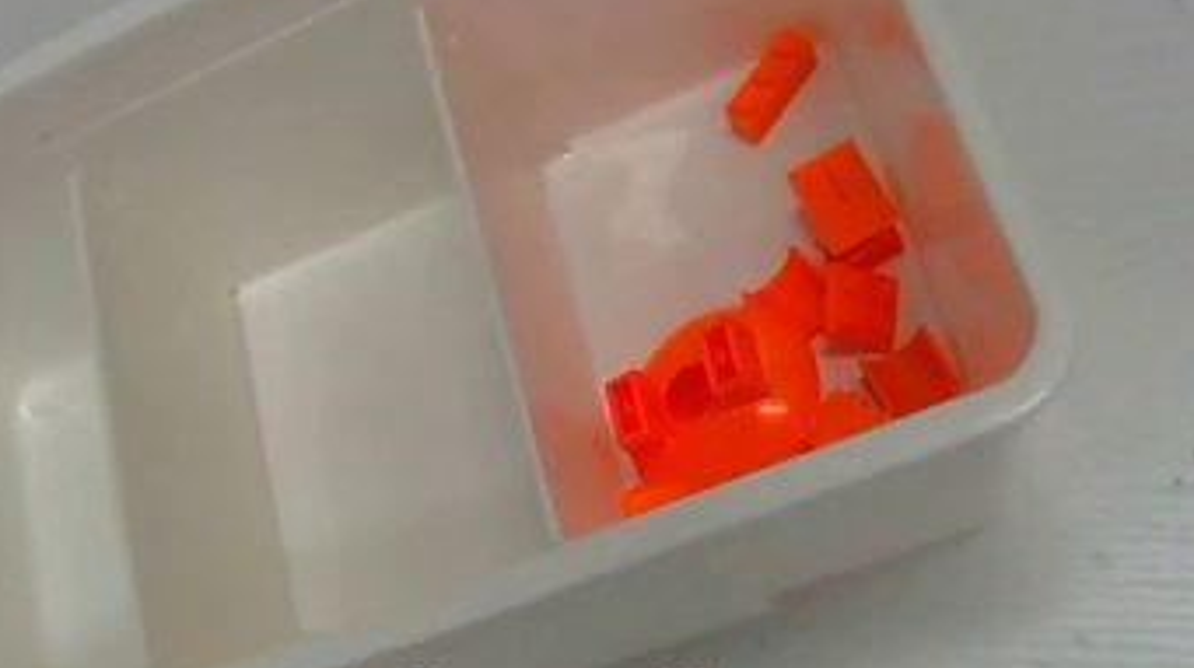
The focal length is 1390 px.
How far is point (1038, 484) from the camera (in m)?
0.284
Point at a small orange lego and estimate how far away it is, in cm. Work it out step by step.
Position in the image: (852, 218)
Endpoints: (822, 154), (877, 264)
Span in pixels = √((877 − 822)² + (264 − 154)²) = 123 px
Physical span ≈ 2.6 cm
Depth = focal length × physical span / span in pixels = 1390 × 2.6 / 123 = 29.4 cm
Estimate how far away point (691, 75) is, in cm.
32.0
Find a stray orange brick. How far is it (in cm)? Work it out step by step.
Position in the image: (789, 61)
Endpoints: (739, 135), (805, 37)
Span in pixels = √((805 − 739)² + (135 − 37)²) = 118 px
Physical span ≈ 2.6 cm
Depth = focal length × physical span / span in pixels = 1390 × 2.6 / 118 = 30.6 cm
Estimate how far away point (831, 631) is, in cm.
29.1
